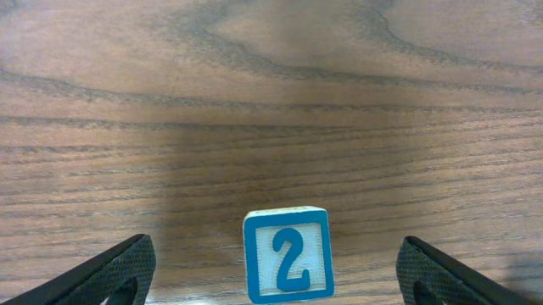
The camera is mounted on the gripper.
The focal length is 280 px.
I need to line up with the block. How far sideways?

Right by 0.6cm

